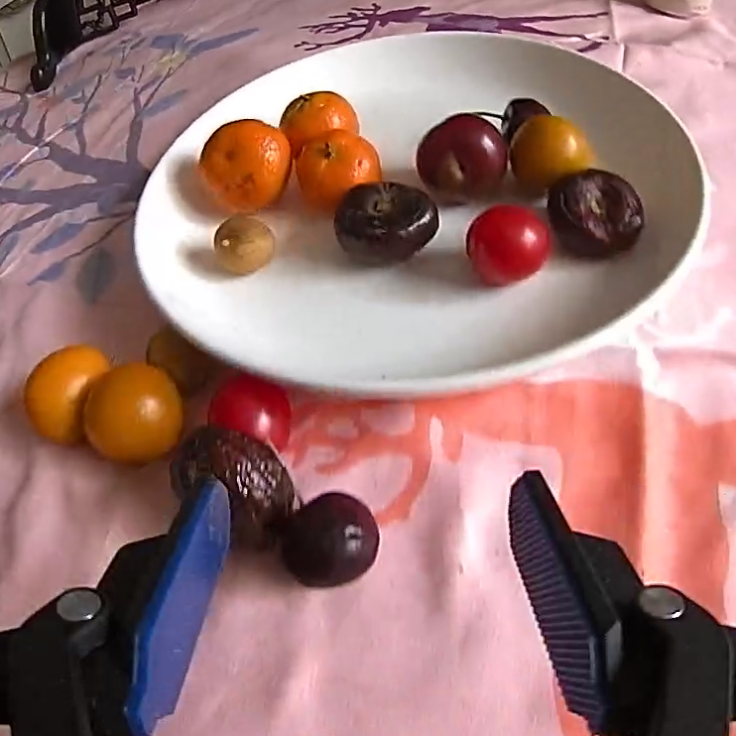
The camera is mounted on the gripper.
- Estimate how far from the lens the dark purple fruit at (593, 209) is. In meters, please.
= 0.226
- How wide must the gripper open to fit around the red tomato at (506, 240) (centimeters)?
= 3.2
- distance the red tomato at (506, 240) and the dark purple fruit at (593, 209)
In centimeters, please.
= 4.2
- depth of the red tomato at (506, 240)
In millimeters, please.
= 218
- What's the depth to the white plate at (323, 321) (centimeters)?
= 23.7
